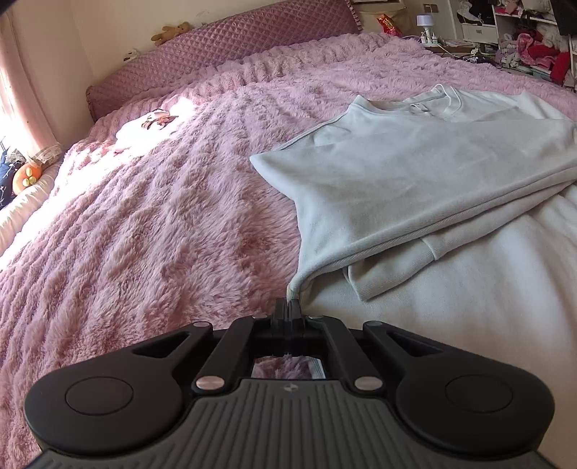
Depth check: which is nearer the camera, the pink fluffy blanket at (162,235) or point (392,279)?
Point (392,279).

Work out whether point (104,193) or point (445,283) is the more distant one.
Point (104,193).

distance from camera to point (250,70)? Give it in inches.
47 inches.

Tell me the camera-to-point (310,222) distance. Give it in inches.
7 inches.

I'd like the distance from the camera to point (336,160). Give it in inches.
10 inches.

